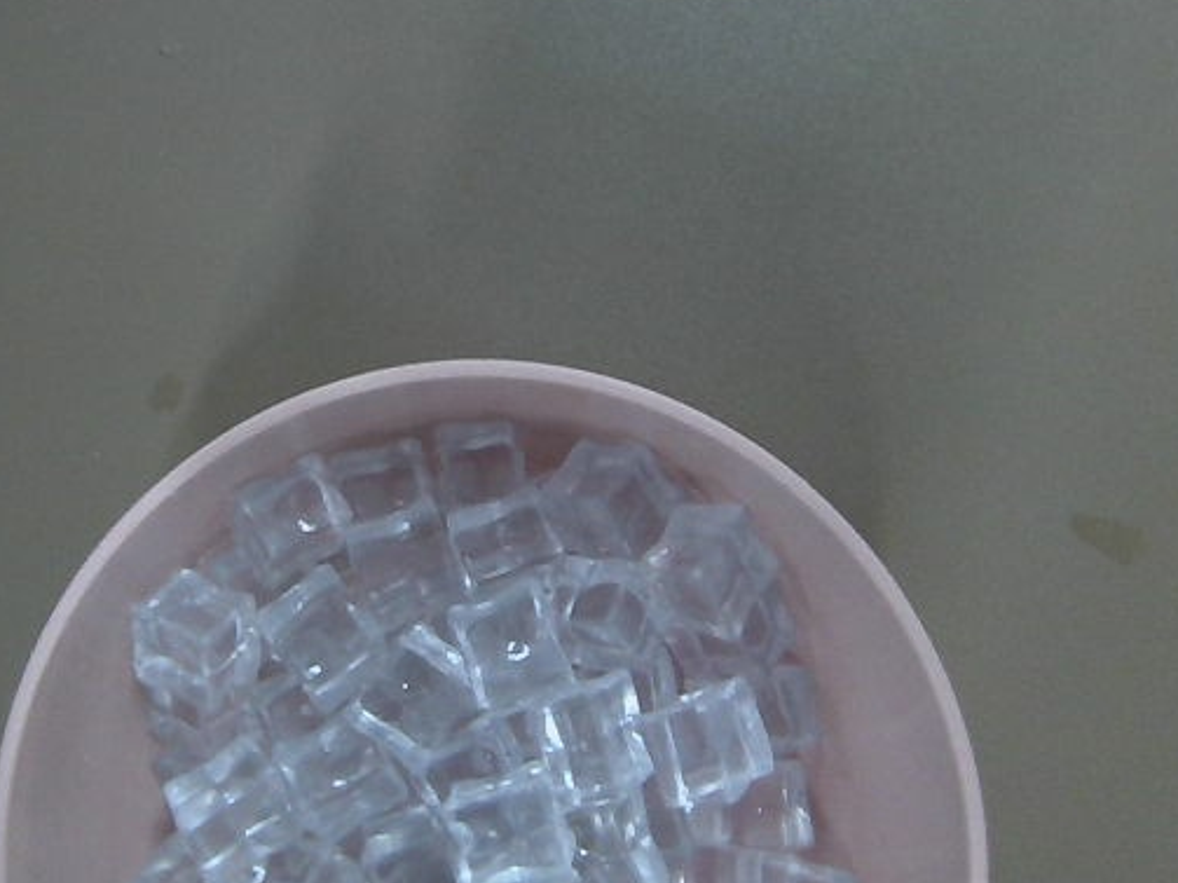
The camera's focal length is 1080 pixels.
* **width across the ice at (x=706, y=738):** 3 centimetres.
